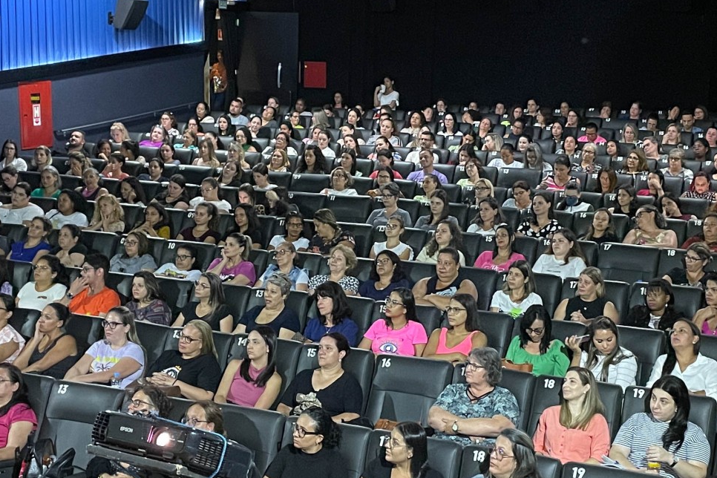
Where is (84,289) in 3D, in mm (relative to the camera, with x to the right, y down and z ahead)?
(-1780, 331, 7895)

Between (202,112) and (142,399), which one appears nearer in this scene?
(142,399)

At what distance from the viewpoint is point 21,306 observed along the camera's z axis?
310 inches

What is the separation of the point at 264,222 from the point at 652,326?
3570 mm

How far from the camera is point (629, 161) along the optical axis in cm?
1182

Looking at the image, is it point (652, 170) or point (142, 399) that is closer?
point (142, 399)

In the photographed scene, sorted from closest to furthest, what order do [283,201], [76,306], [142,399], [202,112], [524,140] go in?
[142,399], [76,306], [283,201], [524,140], [202,112]

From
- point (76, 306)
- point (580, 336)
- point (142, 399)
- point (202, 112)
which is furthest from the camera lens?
point (202, 112)

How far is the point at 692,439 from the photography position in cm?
533

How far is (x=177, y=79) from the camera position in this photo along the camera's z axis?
1953 cm

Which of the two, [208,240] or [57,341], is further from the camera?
[208,240]

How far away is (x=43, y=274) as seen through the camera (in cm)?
797

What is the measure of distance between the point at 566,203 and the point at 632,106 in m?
7.48

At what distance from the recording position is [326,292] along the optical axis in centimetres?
701

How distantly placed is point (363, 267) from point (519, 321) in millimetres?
1796

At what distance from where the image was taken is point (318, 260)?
825 cm

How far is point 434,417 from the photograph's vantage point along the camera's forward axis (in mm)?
5652

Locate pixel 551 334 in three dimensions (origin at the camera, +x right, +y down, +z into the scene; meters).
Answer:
(1.07, 0.53, 6.68)

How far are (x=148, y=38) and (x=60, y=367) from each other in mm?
12922

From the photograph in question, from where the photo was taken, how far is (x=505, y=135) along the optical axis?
14369 millimetres

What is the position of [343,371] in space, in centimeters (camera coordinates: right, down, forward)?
(-8, 67, 608)

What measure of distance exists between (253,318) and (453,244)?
1.54m

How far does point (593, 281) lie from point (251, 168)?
241 inches
